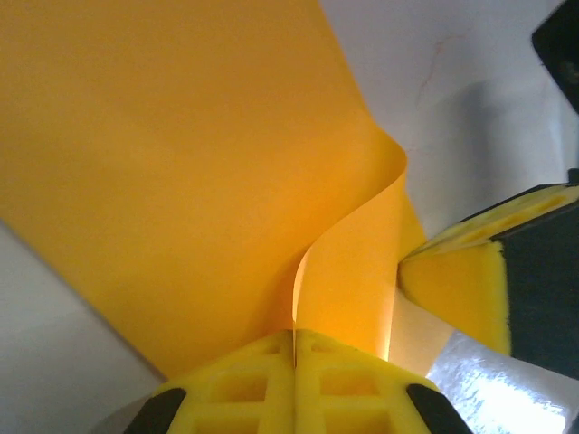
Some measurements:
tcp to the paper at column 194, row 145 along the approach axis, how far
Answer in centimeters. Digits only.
1.8
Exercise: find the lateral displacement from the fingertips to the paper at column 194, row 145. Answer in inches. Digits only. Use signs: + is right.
-1.0
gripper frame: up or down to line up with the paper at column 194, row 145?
up
